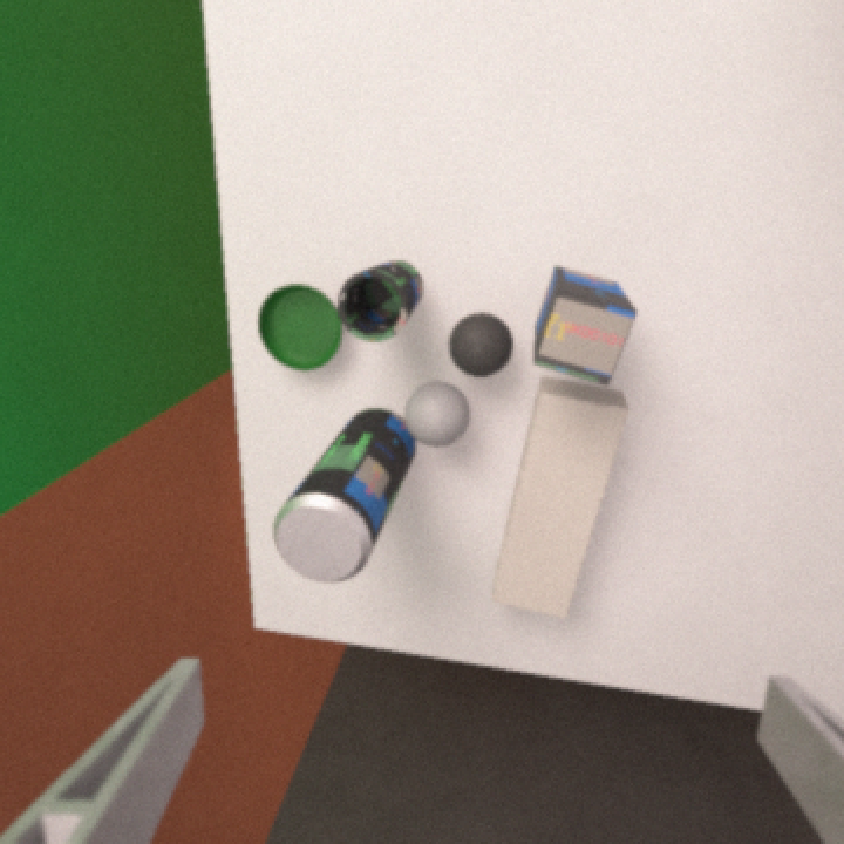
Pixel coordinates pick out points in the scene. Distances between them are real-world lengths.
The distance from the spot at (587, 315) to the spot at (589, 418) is 0.091 m.
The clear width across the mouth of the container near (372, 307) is 0.033 m.
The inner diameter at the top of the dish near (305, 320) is 0.055 m.
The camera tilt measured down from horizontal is 66 deg.
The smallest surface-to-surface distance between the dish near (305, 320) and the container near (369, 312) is 0.022 m.
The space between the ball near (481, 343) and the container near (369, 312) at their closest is 0.026 m.
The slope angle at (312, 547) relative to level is 0 deg.
